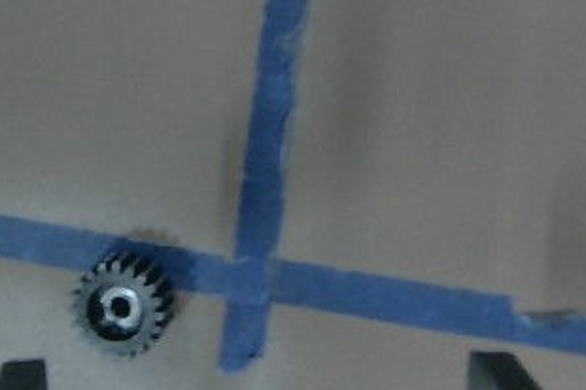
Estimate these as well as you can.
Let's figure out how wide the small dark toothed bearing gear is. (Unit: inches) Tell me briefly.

Best guess: 0.9 inches.

